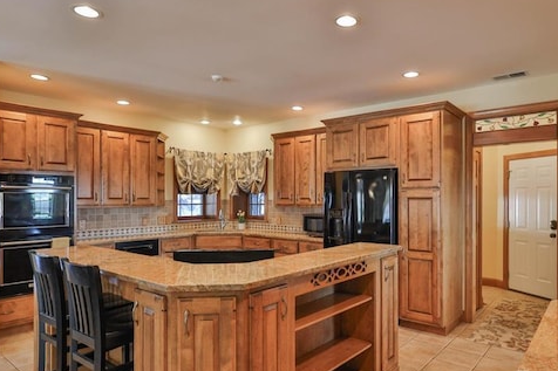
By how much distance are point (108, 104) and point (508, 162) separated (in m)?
5.91

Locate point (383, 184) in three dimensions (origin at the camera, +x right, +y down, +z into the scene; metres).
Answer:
(1.18, -0.01, 4.12)

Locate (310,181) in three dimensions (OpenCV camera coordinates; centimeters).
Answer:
(47, -5, 542)

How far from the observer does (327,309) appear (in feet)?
7.96

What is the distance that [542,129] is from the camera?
3.73 meters

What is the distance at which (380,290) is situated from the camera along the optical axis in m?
2.71

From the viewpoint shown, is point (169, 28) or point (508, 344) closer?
point (169, 28)

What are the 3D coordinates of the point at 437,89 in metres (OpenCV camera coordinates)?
(1.83, -1.10, 4.20)

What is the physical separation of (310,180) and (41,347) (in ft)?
12.1

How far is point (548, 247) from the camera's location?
16.4 feet

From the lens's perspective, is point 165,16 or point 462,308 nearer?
point 165,16

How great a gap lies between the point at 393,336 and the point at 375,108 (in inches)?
123

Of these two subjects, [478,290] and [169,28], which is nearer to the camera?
[169,28]

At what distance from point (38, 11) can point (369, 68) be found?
261 cm

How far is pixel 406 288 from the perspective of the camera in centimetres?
405

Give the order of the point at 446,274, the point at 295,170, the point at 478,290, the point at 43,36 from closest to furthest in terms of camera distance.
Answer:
the point at 43,36 → the point at 446,274 → the point at 478,290 → the point at 295,170

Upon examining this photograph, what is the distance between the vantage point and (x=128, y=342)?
7.13 ft

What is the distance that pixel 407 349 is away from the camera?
3510mm

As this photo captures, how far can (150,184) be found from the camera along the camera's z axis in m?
5.50

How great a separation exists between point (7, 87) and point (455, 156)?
5112mm

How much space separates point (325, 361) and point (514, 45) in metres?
2.85

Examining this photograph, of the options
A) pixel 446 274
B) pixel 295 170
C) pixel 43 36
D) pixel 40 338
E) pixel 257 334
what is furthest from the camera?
pixel 295 170

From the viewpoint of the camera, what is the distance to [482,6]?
2359 millimetres
